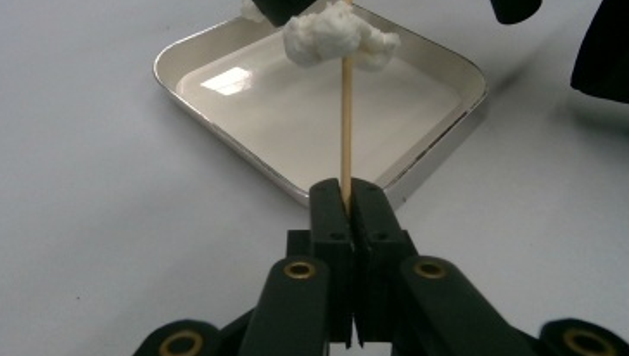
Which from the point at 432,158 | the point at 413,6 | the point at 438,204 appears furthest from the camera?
the point at 413,6

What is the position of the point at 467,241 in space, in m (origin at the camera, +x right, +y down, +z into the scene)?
(0.069, 0.029, 0.170)

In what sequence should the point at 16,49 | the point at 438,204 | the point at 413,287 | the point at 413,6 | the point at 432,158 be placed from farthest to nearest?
1. the point at 413,6
2. the point at 16,49
3. the point at 432,158
4. the point at 438,204
5. the point at 413,287

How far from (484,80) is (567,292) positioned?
12.2cm

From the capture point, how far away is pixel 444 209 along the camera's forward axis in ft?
0.59

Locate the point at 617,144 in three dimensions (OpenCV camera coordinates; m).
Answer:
(0.178, -0.020, 0.224)

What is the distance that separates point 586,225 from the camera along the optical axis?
18.2 cm

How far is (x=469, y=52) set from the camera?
0.912 ft

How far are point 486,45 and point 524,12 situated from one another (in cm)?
6.2

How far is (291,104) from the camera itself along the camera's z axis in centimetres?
21.7

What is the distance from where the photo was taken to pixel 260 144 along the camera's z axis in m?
0.20

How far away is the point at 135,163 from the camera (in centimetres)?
18.1

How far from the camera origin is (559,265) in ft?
0.55

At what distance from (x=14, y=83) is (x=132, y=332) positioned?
17.2 cm

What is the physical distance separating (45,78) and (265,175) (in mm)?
152

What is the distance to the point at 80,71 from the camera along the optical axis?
222 mm

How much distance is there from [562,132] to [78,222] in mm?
263

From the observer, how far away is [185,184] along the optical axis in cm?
17.5

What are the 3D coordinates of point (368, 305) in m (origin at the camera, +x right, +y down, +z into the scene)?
(0.011, 0.026, 0.077)

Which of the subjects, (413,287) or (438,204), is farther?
(438,204)

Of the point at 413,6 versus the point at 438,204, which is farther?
the point at 413,6

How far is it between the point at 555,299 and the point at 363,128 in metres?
0.12

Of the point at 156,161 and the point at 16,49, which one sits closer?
the point at 156,161
